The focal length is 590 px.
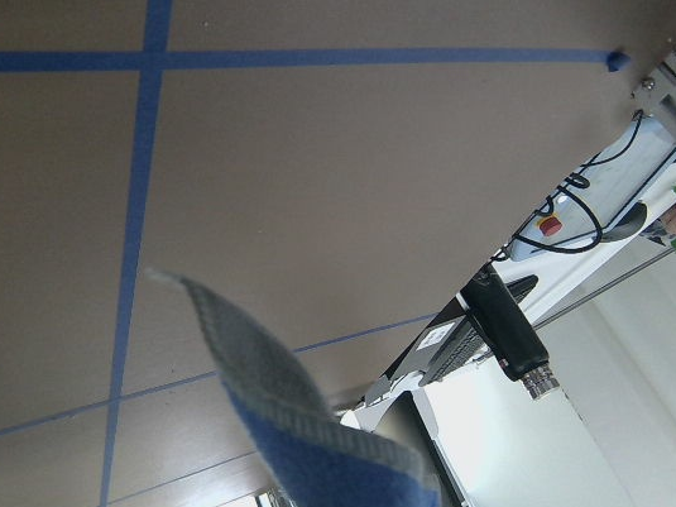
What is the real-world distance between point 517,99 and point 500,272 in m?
0.669

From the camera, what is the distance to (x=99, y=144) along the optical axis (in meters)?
0.283

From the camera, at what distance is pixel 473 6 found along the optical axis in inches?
12.34

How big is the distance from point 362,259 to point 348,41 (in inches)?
10.00

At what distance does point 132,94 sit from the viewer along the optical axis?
26.6 centimetres

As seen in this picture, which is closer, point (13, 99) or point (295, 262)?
point (13, 99)

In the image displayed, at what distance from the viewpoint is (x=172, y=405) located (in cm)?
62.7

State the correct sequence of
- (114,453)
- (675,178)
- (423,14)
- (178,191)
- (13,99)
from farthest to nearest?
(675,178) > (114,453) > (178,191) > (423,14) > (13,99)

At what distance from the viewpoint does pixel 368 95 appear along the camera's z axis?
1.107ft

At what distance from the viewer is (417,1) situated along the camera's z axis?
293 mm

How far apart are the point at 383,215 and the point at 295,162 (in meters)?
0.126

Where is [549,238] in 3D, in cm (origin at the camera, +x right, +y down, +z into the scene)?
(32.4, -2.3, 90.8)

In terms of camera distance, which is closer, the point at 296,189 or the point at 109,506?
the point at 296,189

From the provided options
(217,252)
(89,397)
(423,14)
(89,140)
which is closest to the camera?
(89,140)

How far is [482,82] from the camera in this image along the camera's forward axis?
374 mm

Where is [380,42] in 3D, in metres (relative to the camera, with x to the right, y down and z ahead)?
(0.022, -0.110, 0.306)

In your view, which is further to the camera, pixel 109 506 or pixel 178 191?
pixel 109 506

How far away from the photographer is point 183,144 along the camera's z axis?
12.11 inches

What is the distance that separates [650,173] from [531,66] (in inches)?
23.51

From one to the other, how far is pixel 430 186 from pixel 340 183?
0.090 metres

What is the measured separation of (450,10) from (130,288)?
269mm

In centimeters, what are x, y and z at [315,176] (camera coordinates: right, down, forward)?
(-1.5, -5.0, 38.2)

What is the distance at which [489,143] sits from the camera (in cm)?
44.4
